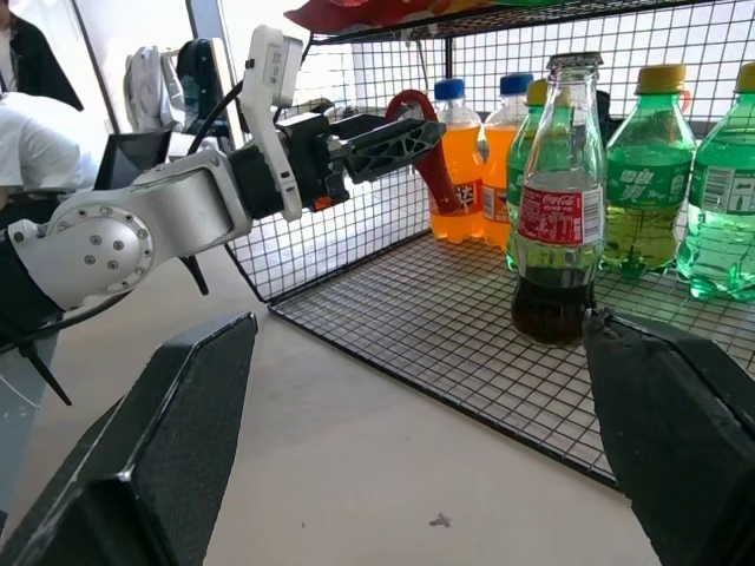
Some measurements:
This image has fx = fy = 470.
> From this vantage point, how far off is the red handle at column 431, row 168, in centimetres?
34.9 cm.
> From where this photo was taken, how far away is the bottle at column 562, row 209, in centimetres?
Around 27.6 cm.
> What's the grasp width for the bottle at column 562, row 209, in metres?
I'd estimate 0.047 m.
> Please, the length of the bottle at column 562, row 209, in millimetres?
I'd say 177 mm.
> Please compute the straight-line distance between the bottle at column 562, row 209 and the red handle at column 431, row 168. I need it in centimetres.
Best guess: 10.9 cm.
